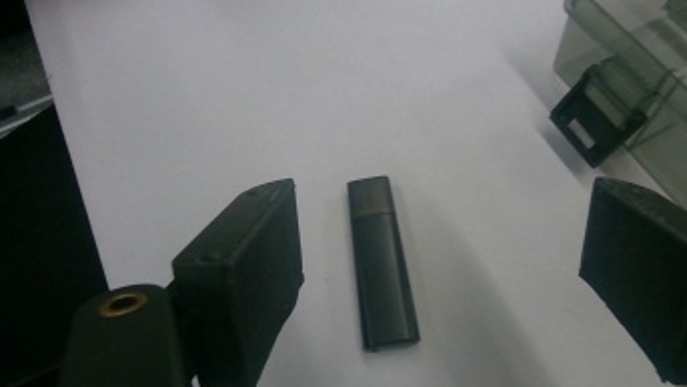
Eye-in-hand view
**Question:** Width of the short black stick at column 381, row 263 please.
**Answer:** 1.6 cm

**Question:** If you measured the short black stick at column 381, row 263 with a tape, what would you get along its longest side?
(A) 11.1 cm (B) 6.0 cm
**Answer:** (B)

